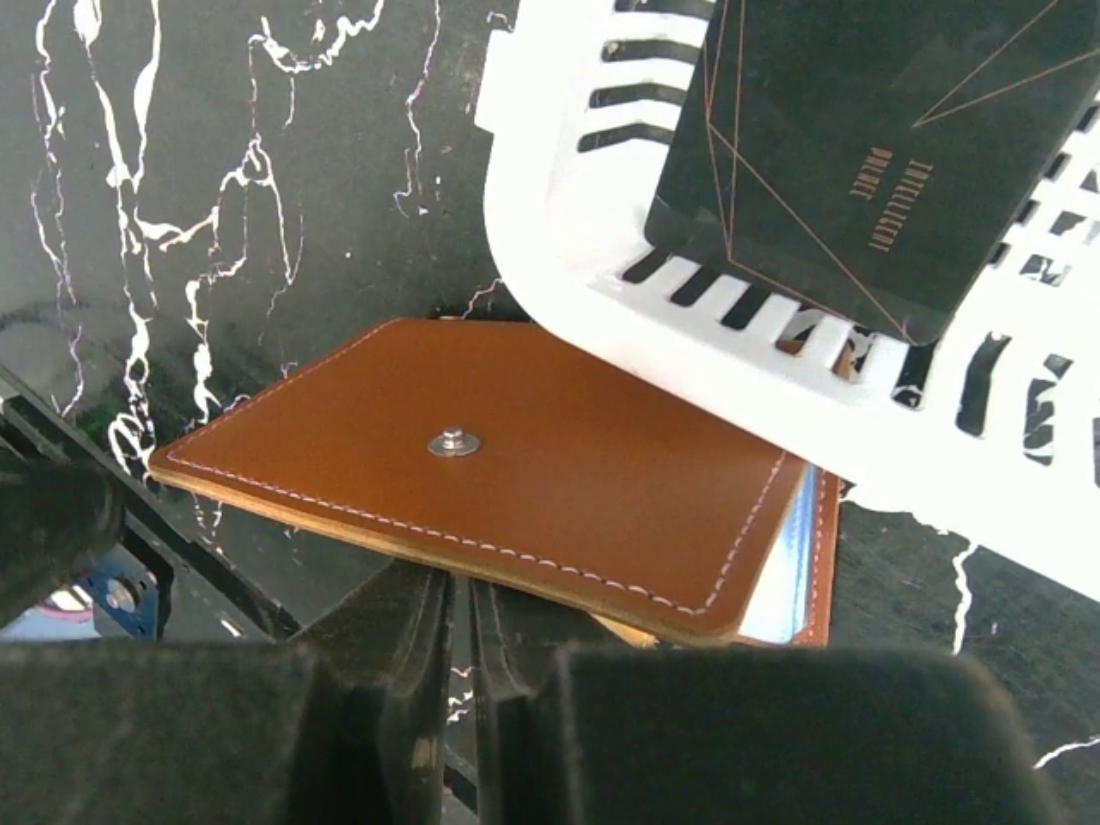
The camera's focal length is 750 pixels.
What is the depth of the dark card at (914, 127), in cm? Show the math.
Actual span ≈ 5.4 cm
Opposite edges: (705, 47), (1039, 175)
Span in the image = sqrt((1039 - 705)^2 + (175 - 47)^2) = 358 px
Depth = focal length * actual span / span in the image = 750 * 5.4 / 358 = 11.3 cm
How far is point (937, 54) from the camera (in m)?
0.108
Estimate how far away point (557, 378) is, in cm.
14.9
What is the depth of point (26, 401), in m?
0.353
